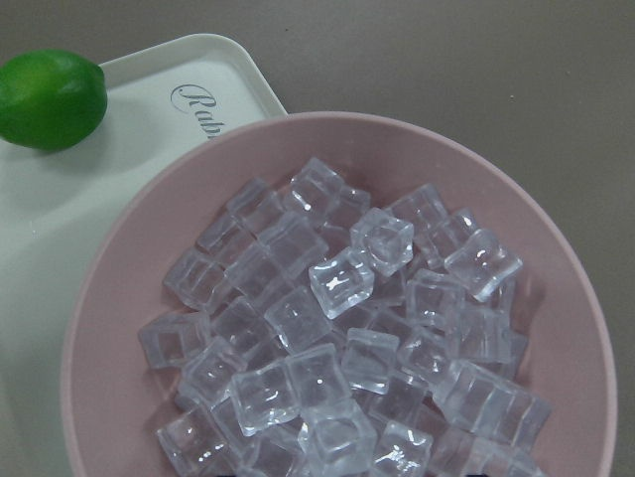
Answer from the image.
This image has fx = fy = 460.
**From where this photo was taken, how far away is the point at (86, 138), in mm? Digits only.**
303

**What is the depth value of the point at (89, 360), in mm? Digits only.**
166

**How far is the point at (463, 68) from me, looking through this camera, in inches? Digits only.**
14.1

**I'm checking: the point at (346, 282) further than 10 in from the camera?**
No

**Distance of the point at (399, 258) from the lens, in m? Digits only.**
0.215

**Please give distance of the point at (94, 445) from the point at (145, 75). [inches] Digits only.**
10.0

